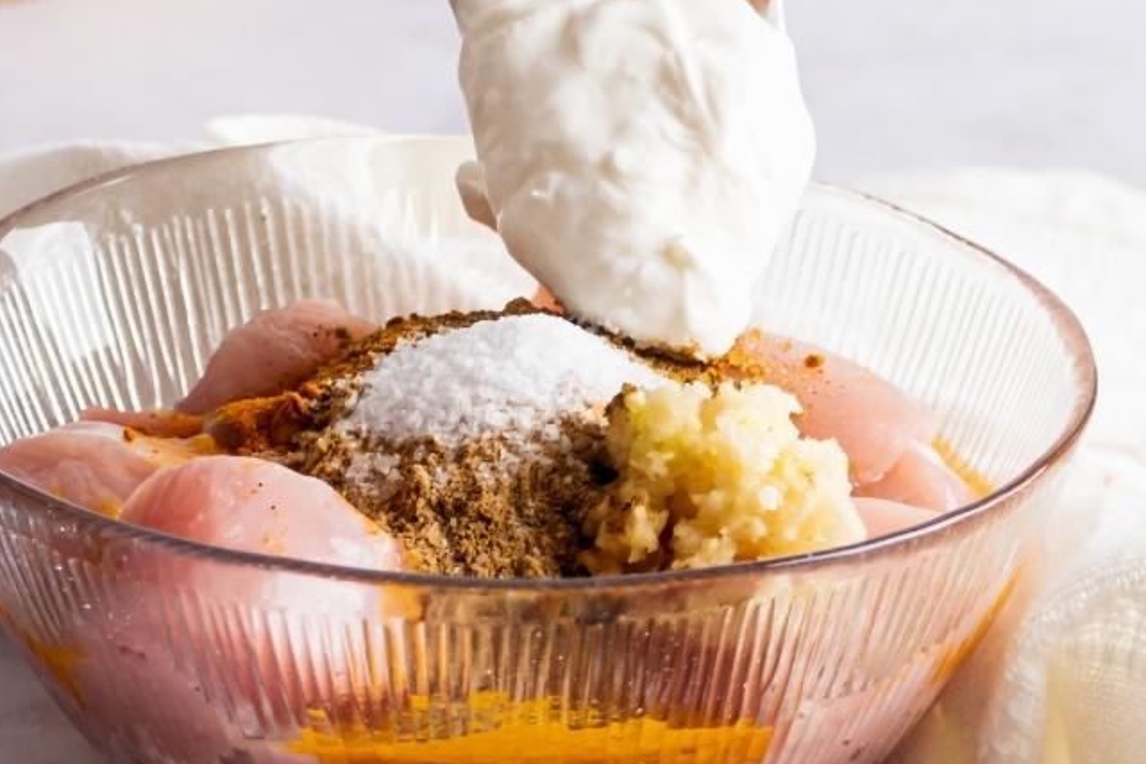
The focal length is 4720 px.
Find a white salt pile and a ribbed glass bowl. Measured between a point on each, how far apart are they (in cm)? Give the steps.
White salt pile: pixel (488, 383), depth ≈ 66.0 cm
Ribbed glass bowl: pixel (446, 662), depth ≈ 62.3 cm
Difference in the image plane ≈ 3.6 cm
Depth difference = 66.0 - 62.3 = 3.7 cm
Distance = sqrt(difference in the image plane^2 + depth difference^2) = sqrt(3.6^2 + 3.7^2) = 5.2 cm
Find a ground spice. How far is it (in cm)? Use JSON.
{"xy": [447, 476], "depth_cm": 65.1}
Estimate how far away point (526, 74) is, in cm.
70.5
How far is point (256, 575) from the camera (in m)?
0.62
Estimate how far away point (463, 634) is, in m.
0.62
